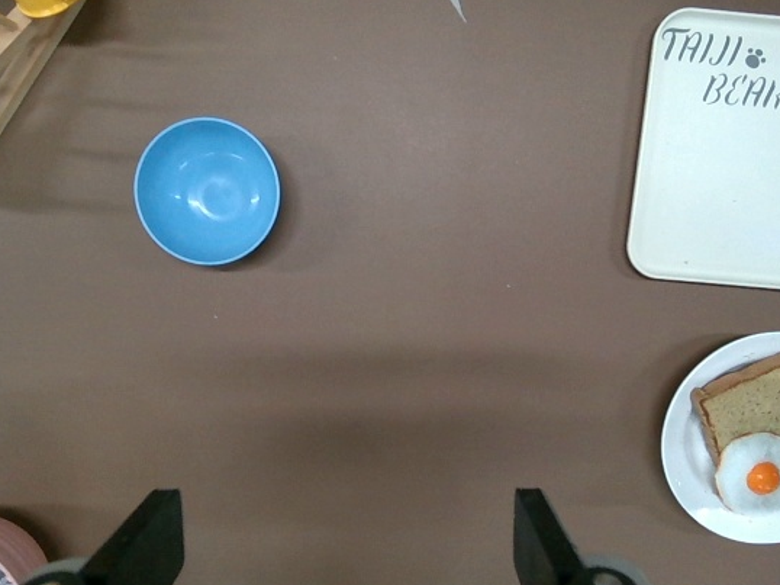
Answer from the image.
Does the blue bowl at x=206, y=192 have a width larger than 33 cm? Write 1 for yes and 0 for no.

0

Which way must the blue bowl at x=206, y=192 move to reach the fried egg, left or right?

right

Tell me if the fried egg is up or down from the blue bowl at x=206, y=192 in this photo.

down

